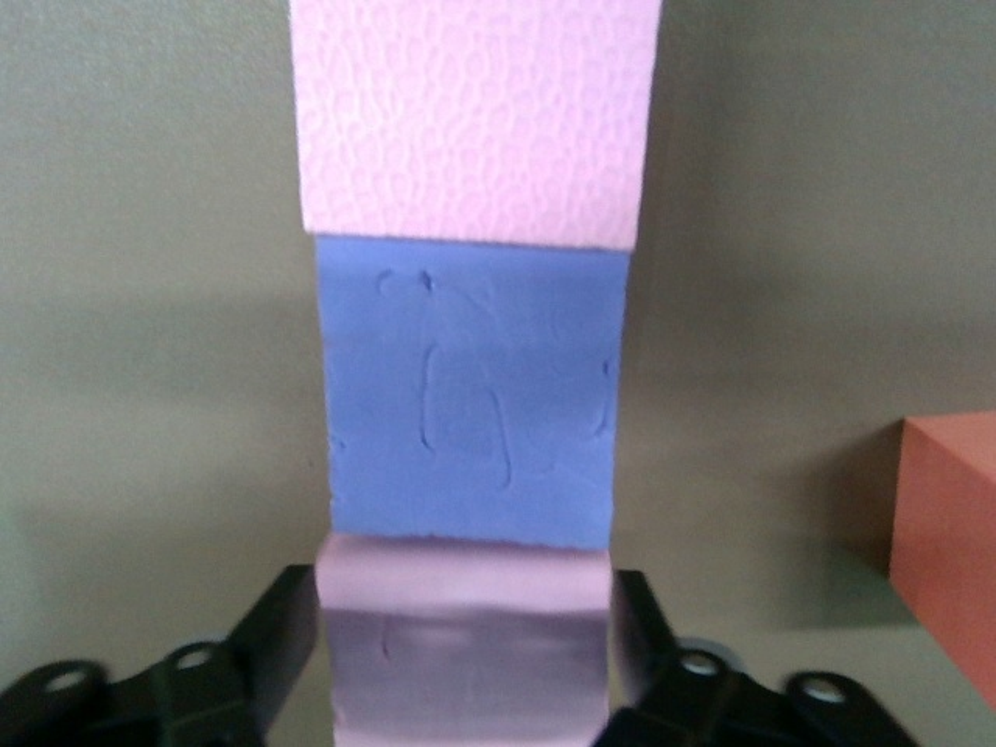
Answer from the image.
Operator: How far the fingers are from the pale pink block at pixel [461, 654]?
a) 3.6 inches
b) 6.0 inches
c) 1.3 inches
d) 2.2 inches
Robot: c
